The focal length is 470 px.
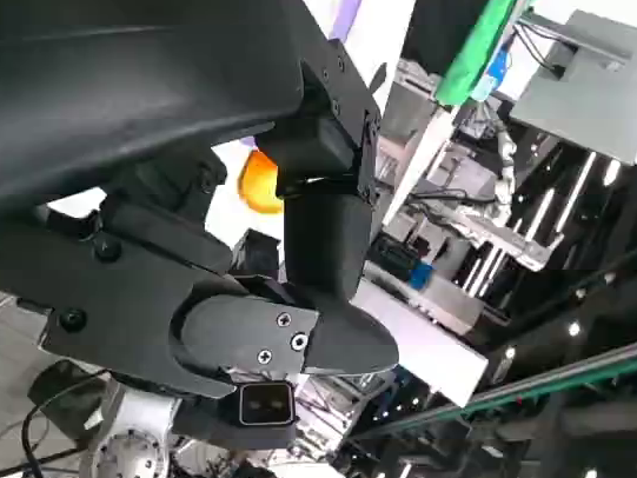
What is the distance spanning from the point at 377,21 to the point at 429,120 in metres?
0.632

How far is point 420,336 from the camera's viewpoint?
10.926 ft

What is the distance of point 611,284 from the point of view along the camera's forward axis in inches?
139.89

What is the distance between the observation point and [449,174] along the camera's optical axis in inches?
162.04

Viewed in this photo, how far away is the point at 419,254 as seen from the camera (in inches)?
215.93

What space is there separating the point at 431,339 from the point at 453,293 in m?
1.961

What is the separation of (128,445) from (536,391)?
3820mm

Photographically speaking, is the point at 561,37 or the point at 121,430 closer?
the point at 121,430

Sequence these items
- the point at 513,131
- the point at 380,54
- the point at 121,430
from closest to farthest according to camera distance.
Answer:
1. the point at 121,430
2. the point at 380,54
3. the point at 513,131

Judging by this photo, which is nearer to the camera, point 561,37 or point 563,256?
point 561,37

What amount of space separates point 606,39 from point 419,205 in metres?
1.412

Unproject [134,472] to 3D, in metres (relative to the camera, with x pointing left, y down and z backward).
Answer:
(0.142, 0.182, -0.356)

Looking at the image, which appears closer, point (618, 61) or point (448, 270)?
point (618, 61)

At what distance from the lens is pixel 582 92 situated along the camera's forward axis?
4.318ft

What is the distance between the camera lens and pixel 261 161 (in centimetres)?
43.3

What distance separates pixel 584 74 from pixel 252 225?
4.082ft

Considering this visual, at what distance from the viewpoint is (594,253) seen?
4232 mm

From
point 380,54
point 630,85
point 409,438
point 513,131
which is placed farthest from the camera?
point 409,438

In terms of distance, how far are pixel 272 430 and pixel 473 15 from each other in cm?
82.2

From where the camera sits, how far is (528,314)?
4.495 metres

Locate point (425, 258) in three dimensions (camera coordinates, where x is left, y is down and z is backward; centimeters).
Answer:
(-126.0, 22.9, -550.0)

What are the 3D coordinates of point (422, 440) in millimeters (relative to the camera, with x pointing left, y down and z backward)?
(-1144, 2241, -5144)

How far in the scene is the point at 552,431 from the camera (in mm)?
3183
